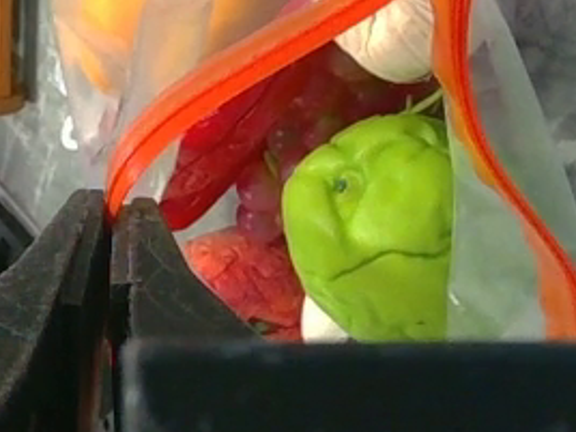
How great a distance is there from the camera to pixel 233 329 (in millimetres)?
89

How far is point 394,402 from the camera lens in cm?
3.5

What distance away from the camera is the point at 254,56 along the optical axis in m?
0.147

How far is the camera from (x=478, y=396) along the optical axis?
0.117 ft

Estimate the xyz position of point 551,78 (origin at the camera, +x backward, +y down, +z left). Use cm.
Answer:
(-27.9, -4.0, -7.5)

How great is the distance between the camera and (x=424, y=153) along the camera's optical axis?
24.9 cm

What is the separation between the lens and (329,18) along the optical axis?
0.144 meters

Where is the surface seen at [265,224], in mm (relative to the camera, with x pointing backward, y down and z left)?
(-312, 2, 8)

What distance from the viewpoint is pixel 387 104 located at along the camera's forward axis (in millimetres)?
281

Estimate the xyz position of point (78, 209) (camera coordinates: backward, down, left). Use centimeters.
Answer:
(-12.8, -0.1, 2.9)

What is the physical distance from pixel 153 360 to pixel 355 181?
21.7cm

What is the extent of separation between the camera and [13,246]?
616mm

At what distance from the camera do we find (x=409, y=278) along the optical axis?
24.6 centimetres
